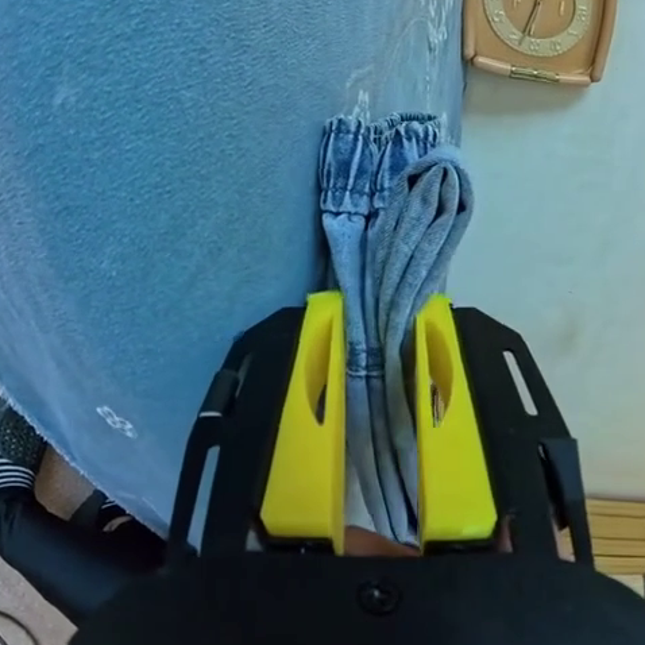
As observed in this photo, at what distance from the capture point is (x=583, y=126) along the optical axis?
94.0 centimetres

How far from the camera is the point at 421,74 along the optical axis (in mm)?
480

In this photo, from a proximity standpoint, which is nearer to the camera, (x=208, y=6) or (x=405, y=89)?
(x=208, y=6)

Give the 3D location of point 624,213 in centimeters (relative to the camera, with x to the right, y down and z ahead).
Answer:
(107.2, -39.2, 104.4)

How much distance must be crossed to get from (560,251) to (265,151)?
1.429 meters

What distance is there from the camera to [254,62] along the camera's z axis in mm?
140

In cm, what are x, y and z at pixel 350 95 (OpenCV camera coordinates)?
(1.6, -16.8, 25.1)

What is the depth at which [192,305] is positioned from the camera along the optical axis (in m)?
0.158

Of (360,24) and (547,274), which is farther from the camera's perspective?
(547,274)

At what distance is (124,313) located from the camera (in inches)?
5.56

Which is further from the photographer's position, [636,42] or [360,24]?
[636,42]

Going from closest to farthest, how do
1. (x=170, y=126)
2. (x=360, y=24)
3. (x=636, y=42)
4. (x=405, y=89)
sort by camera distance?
(x=170, y=126) < (x=360, y=24) < (x=405, y=89) < (x=636, y=42)

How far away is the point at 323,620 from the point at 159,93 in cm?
14.5

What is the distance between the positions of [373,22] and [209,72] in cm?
22.5

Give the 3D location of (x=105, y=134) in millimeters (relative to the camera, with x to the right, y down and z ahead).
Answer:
(-71, -58, 102)

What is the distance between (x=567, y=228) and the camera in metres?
1.174

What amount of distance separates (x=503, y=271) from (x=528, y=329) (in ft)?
1.049

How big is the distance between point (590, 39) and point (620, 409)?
1.738m

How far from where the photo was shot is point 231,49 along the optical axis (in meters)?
0.125

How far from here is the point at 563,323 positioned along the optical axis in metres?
1.415

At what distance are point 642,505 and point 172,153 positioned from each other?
320.6cm

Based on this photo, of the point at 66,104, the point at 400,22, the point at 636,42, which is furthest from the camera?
the point at 636,42

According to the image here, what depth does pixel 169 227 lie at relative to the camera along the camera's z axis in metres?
0.135
